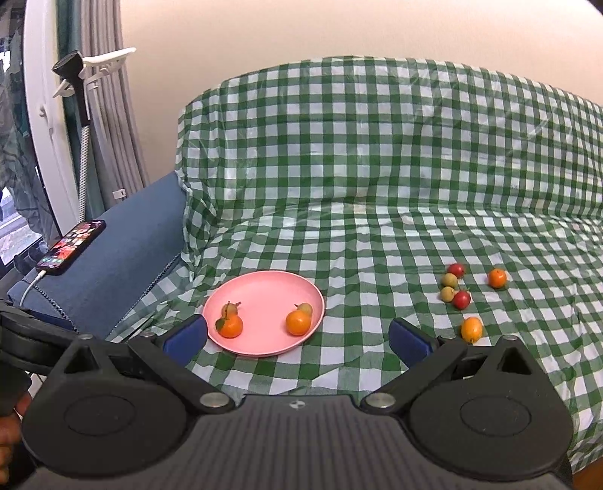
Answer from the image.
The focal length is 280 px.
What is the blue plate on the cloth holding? The plate is pink; it holds two orange fruits.
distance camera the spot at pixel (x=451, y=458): ~1.4 inches.
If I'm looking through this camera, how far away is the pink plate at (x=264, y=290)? ~20.2 inches.
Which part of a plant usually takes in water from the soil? The roots
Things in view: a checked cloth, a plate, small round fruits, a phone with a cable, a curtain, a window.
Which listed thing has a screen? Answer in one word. Phone
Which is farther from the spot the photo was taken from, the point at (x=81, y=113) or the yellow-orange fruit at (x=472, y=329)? The point at (x=81, y=113).
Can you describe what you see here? Your dark gripper is in front of a green-and-white checked cloth with a plate of two orange fruits, several small loose fruits to the right, and a phone on a cable to the left by a window.
